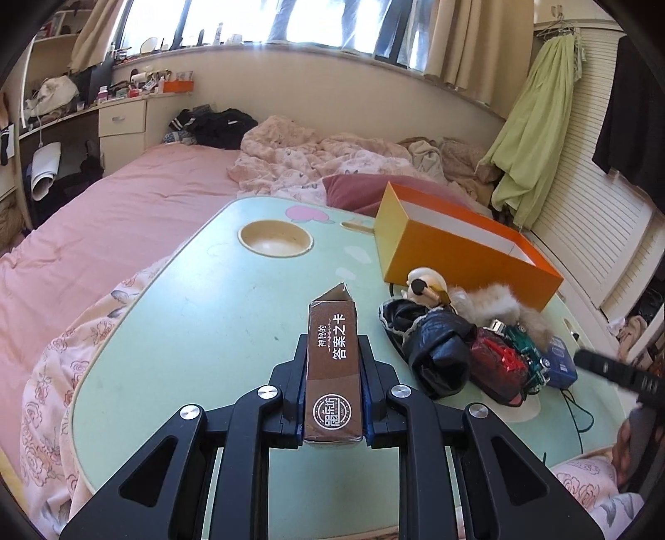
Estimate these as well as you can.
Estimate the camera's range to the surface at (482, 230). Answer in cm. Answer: 35.3 cm
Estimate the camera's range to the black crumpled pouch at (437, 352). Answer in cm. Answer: 16.4 cm
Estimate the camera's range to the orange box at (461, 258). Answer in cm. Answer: 24.9 cm
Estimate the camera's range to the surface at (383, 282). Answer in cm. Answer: 28.1 cm
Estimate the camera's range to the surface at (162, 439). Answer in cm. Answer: 4.8 cm
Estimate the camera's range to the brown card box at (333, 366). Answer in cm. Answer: 8.7 cm
